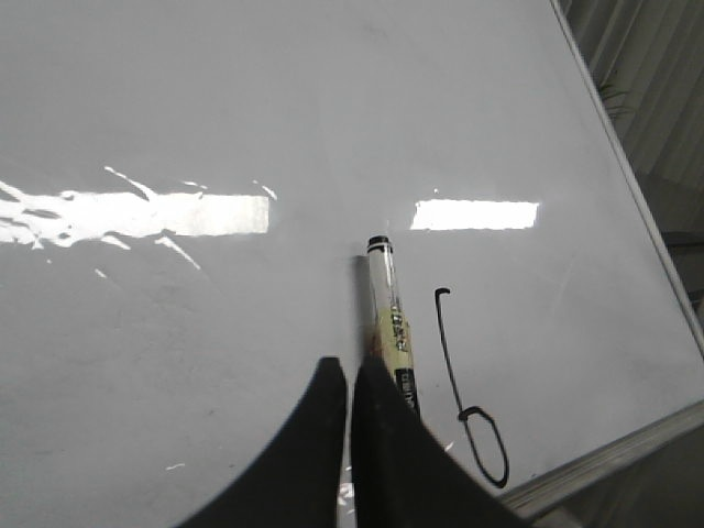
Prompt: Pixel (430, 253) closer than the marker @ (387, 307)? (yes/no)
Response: No.

